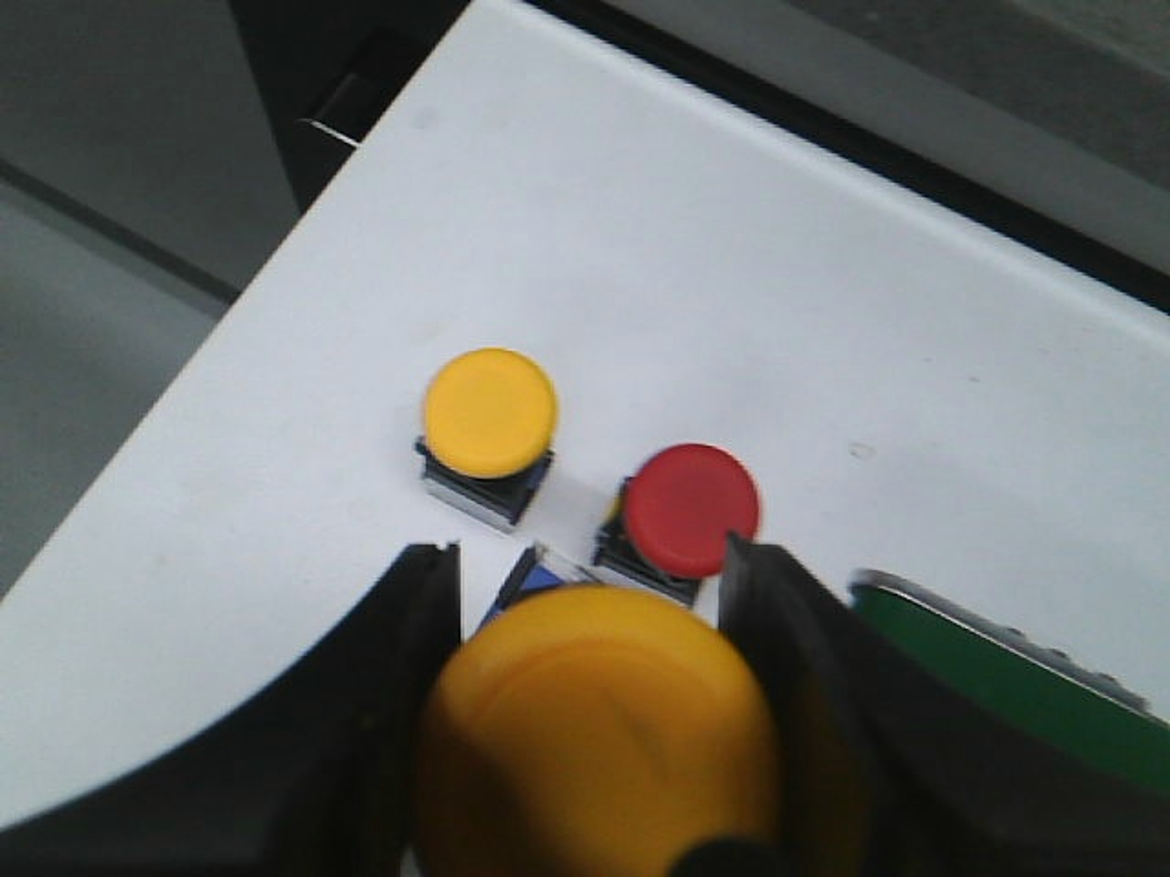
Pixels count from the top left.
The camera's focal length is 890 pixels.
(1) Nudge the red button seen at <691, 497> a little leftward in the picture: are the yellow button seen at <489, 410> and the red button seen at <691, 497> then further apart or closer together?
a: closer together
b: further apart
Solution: a
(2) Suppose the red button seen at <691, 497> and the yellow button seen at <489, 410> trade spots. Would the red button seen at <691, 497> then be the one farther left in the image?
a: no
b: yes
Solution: b
